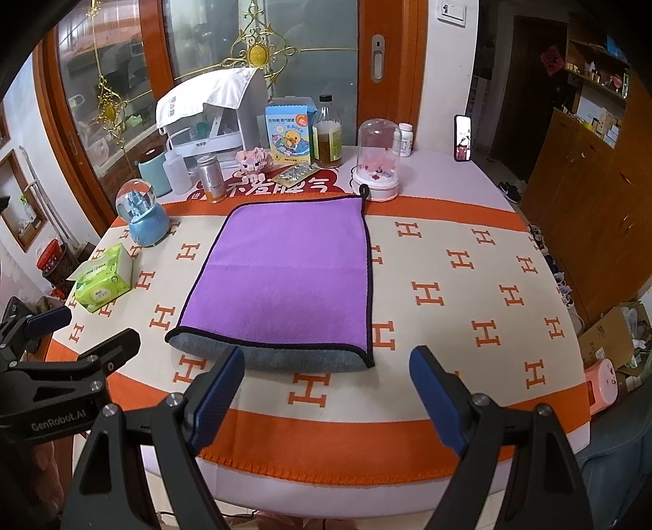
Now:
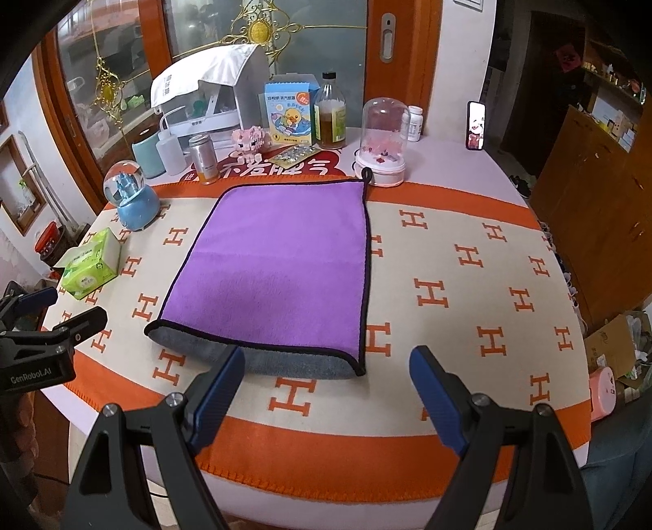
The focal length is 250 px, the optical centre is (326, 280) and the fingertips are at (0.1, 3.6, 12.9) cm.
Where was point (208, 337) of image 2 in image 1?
[228, 340]
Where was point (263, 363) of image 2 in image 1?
[282, 361]
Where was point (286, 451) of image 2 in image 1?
[306, 441]
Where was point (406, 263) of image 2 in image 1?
[403, 269]
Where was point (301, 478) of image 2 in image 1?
[322, 466]
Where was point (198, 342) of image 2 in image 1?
[219, 346]
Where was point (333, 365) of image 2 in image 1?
[346, 358]
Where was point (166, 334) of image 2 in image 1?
[187, 339]
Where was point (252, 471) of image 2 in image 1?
[275, 463]
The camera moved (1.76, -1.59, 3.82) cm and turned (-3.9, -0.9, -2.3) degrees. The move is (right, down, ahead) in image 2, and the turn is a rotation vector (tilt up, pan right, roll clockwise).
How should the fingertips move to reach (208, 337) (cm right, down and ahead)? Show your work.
In image 1: (228, 340)
Lens distortion: too large to triangulate
Estimated depth ≈ 27.8 cm
Right of the camera ≈ -14.6 cm
Down from the camera ≈ 7.0 cm
Offset = (right, down, depth) - fingertips = (-14.6, 7.0, 27.8) - (0.1, 3.6, 12.9) = (-14.7, 3.4, 14.9) cm
If I closed now, would that point be between the fingertips? no
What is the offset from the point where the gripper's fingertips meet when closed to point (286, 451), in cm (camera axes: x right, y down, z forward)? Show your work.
In image 1: (306, 441)
Lens distortion: too large to triangulate
Estimated depth ≈ 22.2 cm
Right of the camera ≈ -4.4 cm
Down from the camera ≈ 18.5 cm
Offset = (right, down, depth) - fingertips = (-4.4, 18.5, 22.2) - (0.1, 3.6, 12.9) = (-4.5, 14.9, 9.3) cm
If I closed now, would that point be between the fingertips? no
